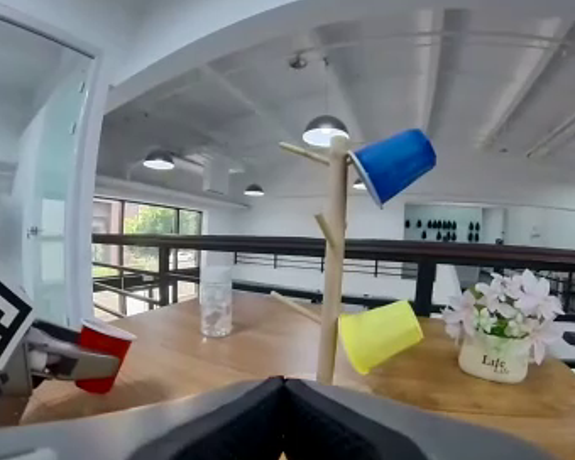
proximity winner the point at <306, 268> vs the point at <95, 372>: The point at <95, 372>
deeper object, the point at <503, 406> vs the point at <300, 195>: The point at <300, 195>
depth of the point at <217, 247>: 1.2 m
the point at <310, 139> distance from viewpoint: 2.8 m
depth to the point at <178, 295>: 6.4 m
